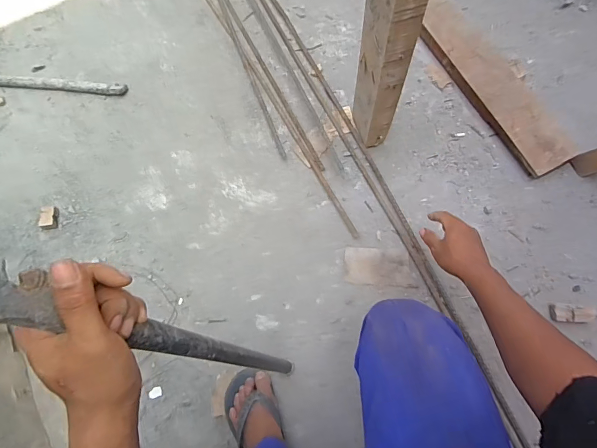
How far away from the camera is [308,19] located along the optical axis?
107.9 cm

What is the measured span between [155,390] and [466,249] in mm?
695

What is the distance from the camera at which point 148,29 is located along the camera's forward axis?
1.123 m

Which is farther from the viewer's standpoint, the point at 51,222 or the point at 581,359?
the point at 51,222

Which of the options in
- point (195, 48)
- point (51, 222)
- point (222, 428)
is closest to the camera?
point (222, 428)

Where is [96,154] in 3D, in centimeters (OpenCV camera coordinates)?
(-51.8, -18.0, 102.7)

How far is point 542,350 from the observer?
1.376ft

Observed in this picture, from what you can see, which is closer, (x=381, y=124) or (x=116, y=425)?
(x=116, y=425)

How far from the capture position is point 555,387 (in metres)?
0.396

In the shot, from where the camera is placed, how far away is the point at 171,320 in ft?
2.859

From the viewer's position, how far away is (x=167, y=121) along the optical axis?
1031mm

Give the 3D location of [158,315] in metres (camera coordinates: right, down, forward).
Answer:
(-0.310, 0.204, 0.880)

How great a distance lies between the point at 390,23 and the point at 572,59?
2.274 feet

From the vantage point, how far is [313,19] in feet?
3.533

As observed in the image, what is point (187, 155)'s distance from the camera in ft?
3.271

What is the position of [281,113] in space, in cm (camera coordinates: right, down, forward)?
(-4.1, -28.5, 99.8)

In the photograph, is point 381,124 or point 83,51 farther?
point 83,51

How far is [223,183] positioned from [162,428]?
55.6cm

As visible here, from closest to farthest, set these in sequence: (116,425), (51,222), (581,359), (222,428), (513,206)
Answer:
(116,425)
(581,359)
(222,428)
(513,206)
(51,222)

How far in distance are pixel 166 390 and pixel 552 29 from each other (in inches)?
50.69

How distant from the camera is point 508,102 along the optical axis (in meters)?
0.874

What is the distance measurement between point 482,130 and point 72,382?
3.141ft

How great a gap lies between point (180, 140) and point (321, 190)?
0.392 metres
